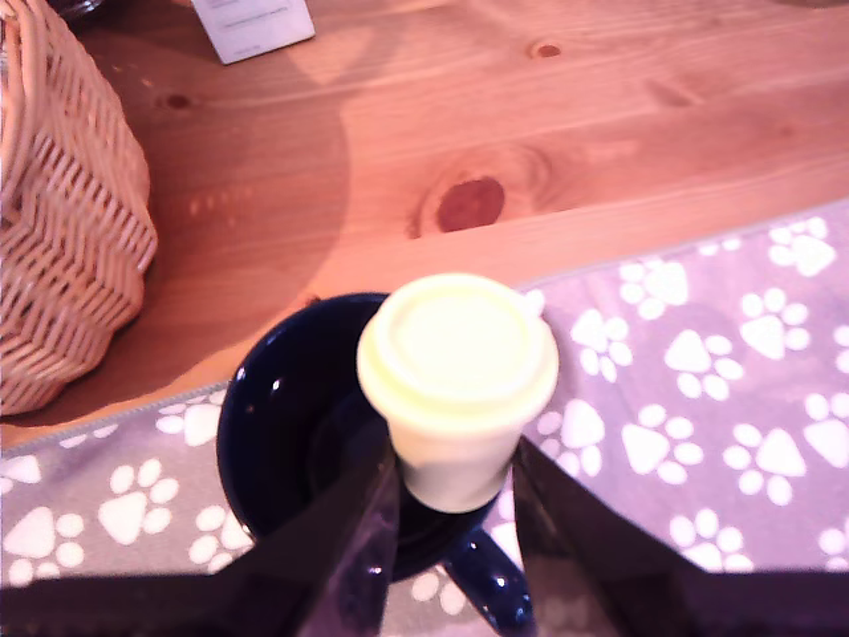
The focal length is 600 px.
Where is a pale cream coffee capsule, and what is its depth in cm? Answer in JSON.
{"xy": [458, 364], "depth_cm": 9.4}
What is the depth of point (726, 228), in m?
0.298
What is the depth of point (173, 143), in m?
0.329
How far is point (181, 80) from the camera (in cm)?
34.6
